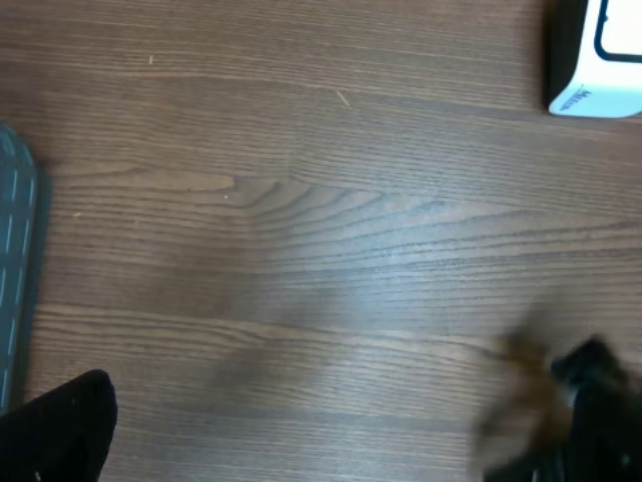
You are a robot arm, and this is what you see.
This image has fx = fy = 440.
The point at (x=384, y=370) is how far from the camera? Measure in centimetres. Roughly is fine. 38 cm
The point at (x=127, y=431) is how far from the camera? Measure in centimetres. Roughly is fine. 37 cm
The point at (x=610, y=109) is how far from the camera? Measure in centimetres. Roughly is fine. 38 cm
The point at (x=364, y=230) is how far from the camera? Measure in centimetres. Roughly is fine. 39 cm
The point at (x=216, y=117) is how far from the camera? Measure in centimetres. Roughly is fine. 39 cm
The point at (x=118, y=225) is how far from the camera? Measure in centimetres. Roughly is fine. 38 cm
